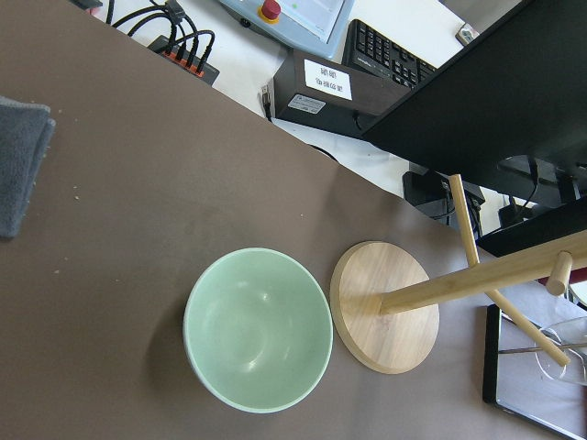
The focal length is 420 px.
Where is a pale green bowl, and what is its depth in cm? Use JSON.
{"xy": [258, 323], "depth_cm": 39.9}
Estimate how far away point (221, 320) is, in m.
0.382
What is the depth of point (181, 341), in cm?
37.2
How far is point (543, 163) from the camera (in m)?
0.546
